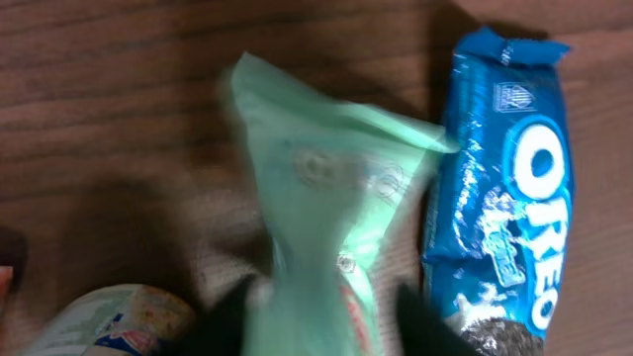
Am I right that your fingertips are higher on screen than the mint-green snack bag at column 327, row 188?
no
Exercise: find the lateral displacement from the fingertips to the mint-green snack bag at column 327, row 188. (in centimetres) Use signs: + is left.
-0.5
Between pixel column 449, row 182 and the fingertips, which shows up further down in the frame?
the fingertips
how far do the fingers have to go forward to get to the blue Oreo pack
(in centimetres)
4.0
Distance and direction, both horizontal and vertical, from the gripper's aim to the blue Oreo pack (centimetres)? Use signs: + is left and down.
(-7.9, -0.9)
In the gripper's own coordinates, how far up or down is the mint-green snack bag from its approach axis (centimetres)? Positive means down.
-1.2
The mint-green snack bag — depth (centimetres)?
12.9
